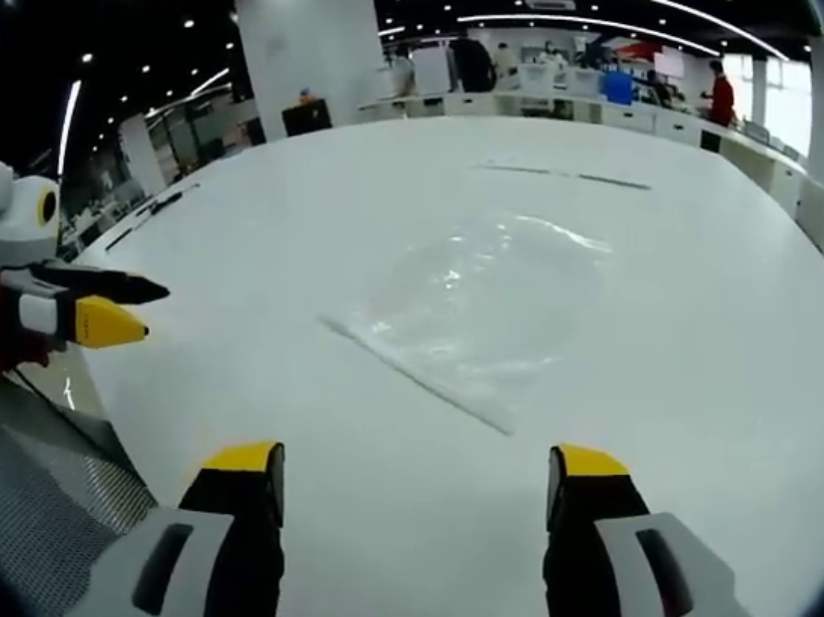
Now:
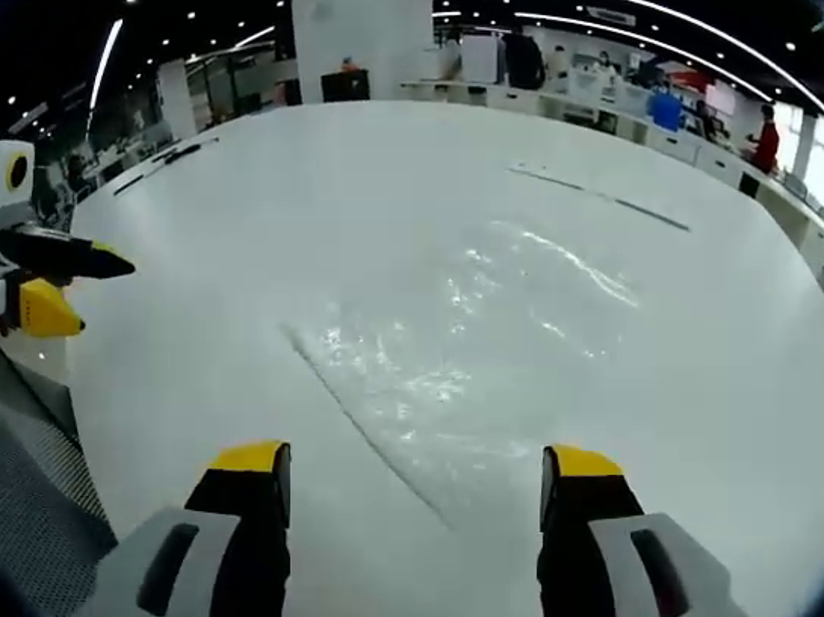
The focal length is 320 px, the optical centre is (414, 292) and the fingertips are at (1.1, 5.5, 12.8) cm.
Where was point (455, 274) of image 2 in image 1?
[448, 261]
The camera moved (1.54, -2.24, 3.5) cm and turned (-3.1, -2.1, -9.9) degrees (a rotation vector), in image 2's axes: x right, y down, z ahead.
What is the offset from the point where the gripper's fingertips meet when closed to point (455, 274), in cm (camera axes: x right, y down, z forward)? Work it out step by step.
Same point in image 1: (448, 261)
Lens distortion: small
With the camera's turn undone = (448, 261) rotated by (3.1, 2.1, 9.9) degrees = (466, 251)
Disparity in y = 251 - 274 = -23 px
Pixels from centre = 251 - 292 = -41 px
Depth = (focal length × move down - pixels from centre × move ahead) / disparity = (320 × (-2.24) - (-41) × 3.5) / (-23) = (-716.8 - (-143.5)) / (-23) = -573.3 / (-23) = 24.9 cm
Right of the camera = (x - centre x) × depth / focal length = (455 - 414) × 24.9 / 320 = 3.2 cm
Down from the camera = (y - centre y) × depth / focal length = (274 - 292) × 24.9 / 320 = -1.4 cm
Offset = (right, down, depth) - fingertips = (3.2, -1.4, 24.9) - (1.1, 5.5, 12.8) = (2.1, -6.9, 12.1) cm
Between the fingers? no
